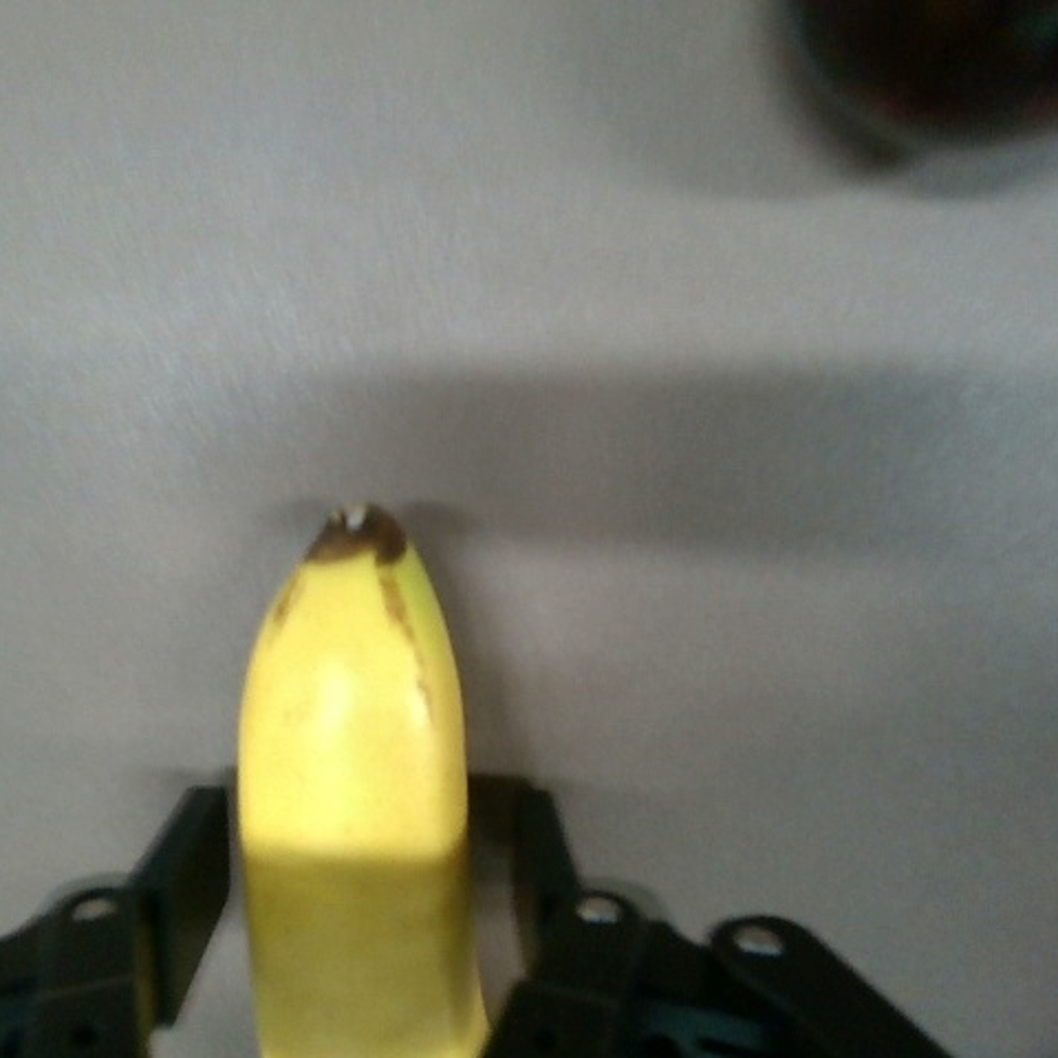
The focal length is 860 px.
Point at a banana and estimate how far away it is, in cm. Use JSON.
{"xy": [353, 772], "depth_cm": 12.6}
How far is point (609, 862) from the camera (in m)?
0.16
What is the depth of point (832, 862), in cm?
15.3
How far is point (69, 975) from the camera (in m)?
0.10
